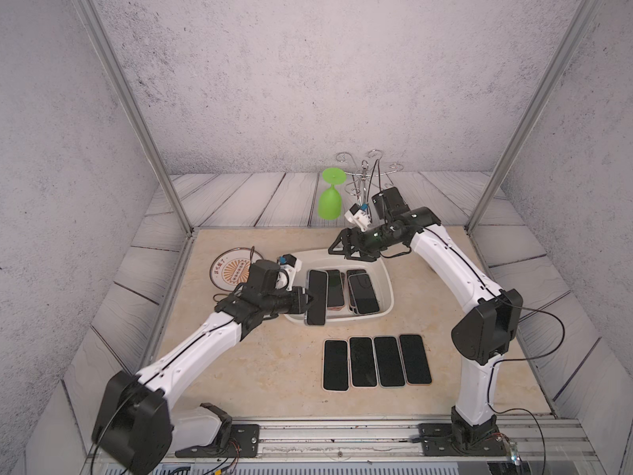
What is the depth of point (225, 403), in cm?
81.3
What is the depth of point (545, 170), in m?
0.875
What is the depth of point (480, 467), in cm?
71.1
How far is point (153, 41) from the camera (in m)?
0.776
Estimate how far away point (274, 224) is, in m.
1.267
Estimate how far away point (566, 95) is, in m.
0.793
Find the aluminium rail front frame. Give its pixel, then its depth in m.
(531, 446), 0.758 m
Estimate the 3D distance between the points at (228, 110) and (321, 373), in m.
0.827
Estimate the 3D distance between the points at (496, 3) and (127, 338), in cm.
131.3
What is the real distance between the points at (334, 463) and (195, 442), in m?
0.346
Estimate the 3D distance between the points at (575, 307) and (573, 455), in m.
0.357
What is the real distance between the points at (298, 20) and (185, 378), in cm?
83.7
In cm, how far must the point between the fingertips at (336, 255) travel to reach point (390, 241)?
16.5
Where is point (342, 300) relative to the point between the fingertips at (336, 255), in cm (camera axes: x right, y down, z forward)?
3.1, 15.1, 16.3
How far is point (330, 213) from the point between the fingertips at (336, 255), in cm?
22.8
